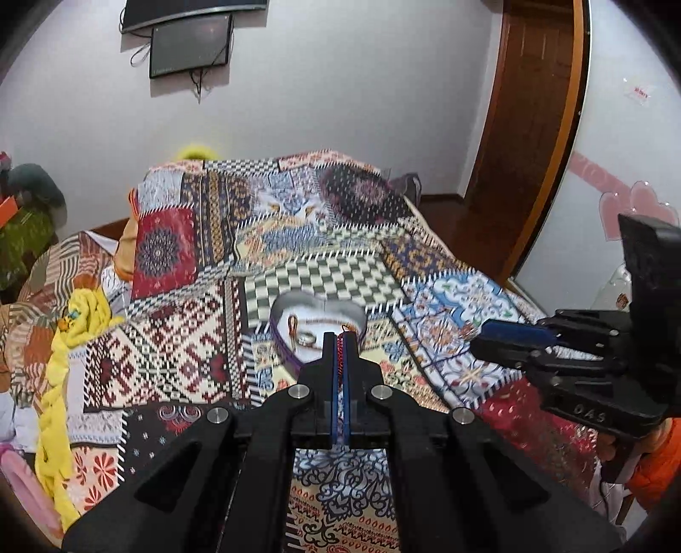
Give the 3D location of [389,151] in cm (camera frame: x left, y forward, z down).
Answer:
(-32.6, 160.6, -83.0)

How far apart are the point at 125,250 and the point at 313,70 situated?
1.249 meters

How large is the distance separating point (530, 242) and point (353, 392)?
1.331 m

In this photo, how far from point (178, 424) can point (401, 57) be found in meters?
1.831

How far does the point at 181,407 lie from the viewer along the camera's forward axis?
0.610ft

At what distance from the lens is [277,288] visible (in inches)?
12.41

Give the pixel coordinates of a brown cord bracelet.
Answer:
(317, 319)

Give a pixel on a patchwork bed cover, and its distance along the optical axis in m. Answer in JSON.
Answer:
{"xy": [178, 348], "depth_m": 0.238}

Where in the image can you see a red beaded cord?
(339, 355)

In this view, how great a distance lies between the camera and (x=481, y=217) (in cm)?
189.9

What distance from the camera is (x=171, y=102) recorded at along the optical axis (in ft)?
2.858

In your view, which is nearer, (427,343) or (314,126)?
(427,343)

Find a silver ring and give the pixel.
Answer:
(305, 339)

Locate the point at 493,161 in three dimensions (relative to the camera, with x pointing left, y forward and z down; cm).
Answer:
(-119.0, 165.9, -88.8)

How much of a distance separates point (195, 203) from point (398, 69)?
57.61 inches

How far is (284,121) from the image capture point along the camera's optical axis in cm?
121.9

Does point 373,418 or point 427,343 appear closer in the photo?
point 373,418

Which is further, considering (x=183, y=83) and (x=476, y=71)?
(x=476, y=71)

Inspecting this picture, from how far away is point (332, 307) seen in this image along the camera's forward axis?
0.288 metres

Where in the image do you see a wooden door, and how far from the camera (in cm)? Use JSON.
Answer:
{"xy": [531, 127], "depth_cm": 123.2}

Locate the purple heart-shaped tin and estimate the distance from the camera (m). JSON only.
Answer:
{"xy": [284, 349], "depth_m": 0.230}

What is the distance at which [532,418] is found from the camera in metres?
0.169

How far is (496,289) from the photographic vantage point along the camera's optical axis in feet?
1.223
